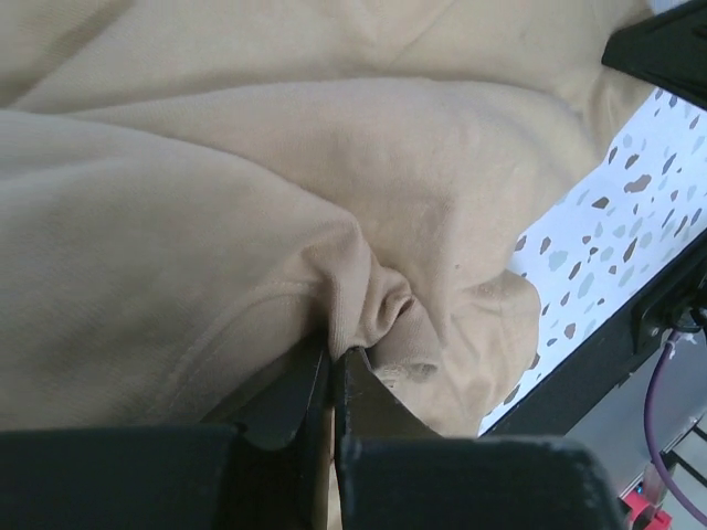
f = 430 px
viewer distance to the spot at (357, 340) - 0.14 m
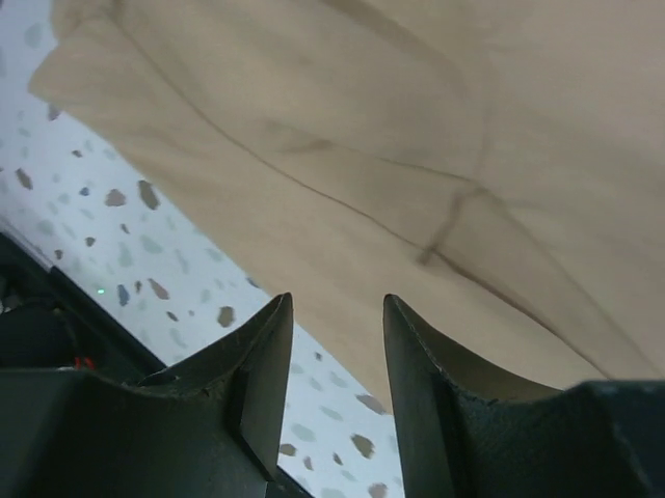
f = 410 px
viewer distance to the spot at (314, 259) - 0.24 m
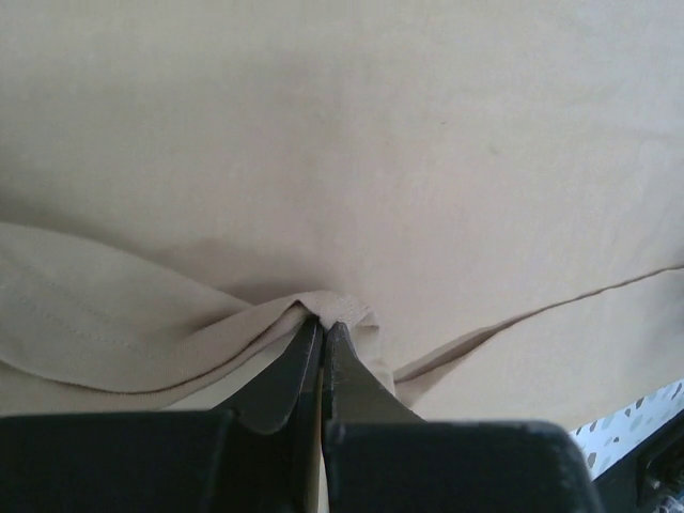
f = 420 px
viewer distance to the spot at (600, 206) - 0.26 m
